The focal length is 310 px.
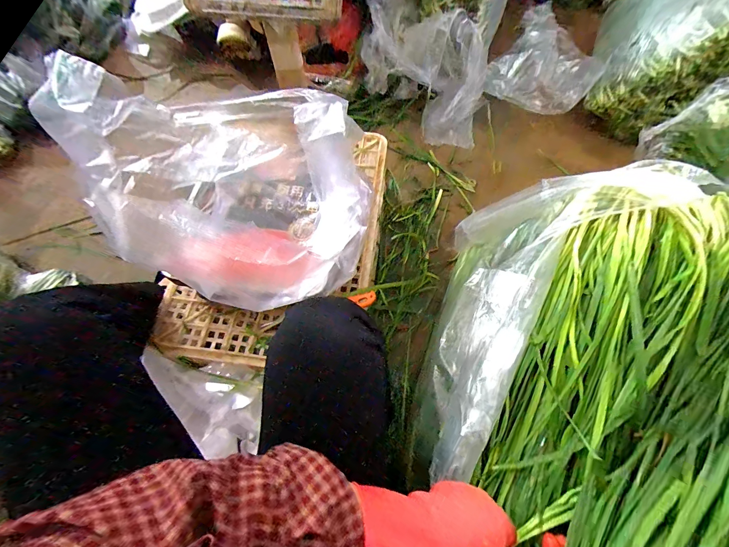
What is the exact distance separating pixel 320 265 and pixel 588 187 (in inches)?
15.75

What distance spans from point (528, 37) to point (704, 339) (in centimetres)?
114.3

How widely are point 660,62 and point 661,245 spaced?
72.4 centimetres

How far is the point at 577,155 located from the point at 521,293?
695 mm

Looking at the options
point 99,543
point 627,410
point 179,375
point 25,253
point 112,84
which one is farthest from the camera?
point 25,253

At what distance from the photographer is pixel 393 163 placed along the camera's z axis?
92.2 cm

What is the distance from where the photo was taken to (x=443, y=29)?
33.08 inches

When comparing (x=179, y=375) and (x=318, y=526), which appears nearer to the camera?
(x=318, y=526)

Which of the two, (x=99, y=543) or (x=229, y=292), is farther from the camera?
(x=229, y=292)

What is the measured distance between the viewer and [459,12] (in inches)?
32.00

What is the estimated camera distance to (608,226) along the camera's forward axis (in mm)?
427

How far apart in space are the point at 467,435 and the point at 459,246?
0.43 meters

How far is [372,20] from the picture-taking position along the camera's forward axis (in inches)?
33.89

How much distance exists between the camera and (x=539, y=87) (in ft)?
3.33

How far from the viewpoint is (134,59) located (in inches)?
46.41

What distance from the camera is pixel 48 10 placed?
2.706 ft

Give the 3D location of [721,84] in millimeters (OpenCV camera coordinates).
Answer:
(722, -384, 633)

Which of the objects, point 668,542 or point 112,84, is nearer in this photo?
point 668,542

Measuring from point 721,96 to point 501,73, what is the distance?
583 mm

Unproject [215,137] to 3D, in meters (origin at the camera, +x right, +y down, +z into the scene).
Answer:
(-0.256, -0.235, 0.539)

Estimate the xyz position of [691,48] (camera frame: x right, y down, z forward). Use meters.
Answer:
(0.760, -0.524, 0.727)

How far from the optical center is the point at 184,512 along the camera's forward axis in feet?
0.68

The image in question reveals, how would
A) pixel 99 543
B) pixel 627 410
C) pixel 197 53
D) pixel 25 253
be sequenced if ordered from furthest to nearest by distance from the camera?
pixel 197 53
pixel 25 253
pixel 627 410
pixel 99 543
